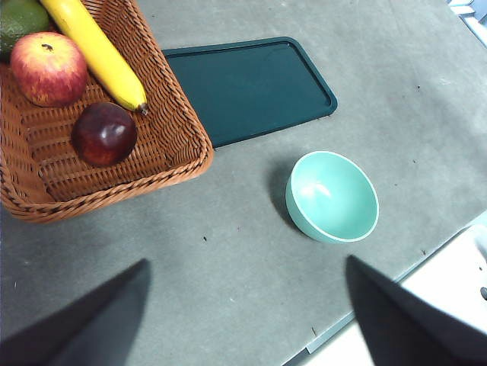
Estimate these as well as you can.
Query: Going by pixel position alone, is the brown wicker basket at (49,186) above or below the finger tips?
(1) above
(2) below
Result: (1)
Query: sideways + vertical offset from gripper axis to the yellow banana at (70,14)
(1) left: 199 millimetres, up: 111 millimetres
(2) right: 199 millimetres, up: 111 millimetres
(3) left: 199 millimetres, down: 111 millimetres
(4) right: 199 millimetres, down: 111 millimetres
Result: (1)
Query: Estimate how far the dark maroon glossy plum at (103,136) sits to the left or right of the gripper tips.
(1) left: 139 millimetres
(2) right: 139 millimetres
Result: (1)
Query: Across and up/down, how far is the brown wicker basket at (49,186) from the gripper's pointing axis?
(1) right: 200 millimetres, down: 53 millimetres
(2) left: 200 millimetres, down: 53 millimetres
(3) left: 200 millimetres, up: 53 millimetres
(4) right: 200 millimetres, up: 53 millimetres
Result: (2)
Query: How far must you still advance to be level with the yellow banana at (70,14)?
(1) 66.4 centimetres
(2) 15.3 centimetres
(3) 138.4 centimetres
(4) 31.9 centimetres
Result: (4)
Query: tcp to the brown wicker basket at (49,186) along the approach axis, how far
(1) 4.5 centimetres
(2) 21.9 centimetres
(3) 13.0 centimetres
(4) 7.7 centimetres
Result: (2)
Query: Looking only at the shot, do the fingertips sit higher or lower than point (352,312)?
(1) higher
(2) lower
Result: (1)
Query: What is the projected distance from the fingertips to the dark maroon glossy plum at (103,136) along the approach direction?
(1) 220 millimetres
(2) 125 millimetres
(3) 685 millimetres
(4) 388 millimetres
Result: (1)
